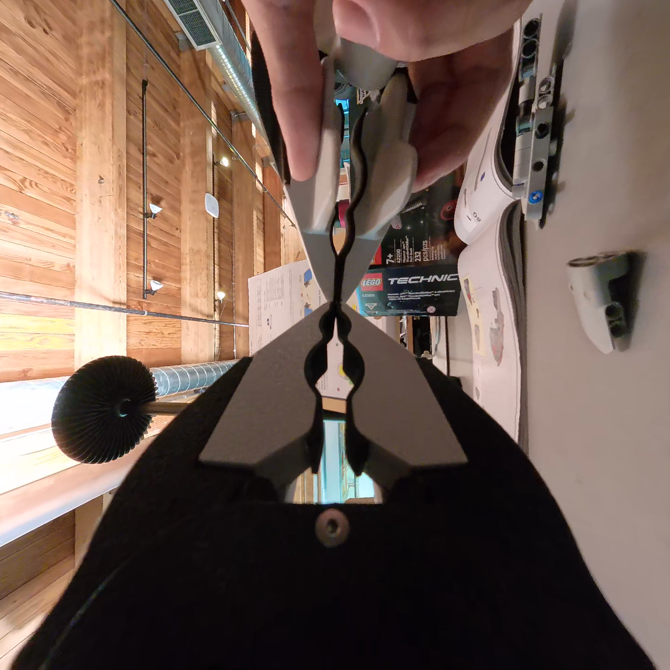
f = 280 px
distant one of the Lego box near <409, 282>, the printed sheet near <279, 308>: The printed sheet
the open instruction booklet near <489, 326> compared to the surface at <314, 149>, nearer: The surface at <314, 149>
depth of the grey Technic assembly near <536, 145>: 6 in
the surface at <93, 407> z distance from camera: 40 in
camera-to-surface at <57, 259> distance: 89 in
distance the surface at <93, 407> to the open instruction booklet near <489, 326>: 51 in
